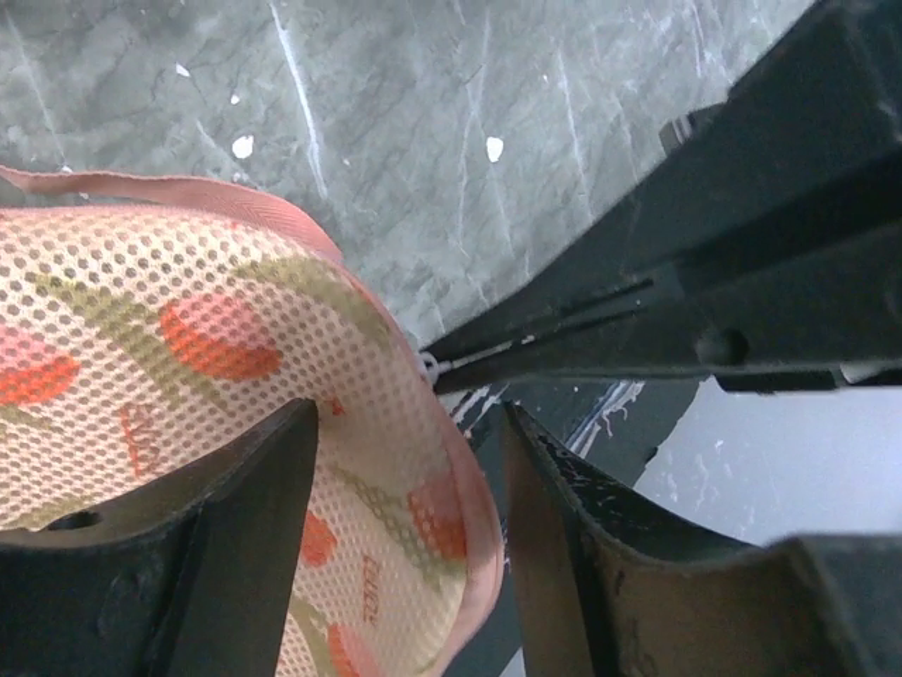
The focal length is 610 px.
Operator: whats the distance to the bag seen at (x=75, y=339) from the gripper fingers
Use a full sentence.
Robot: The distance separating the bag from the fingertips is 7.6 centimeters.
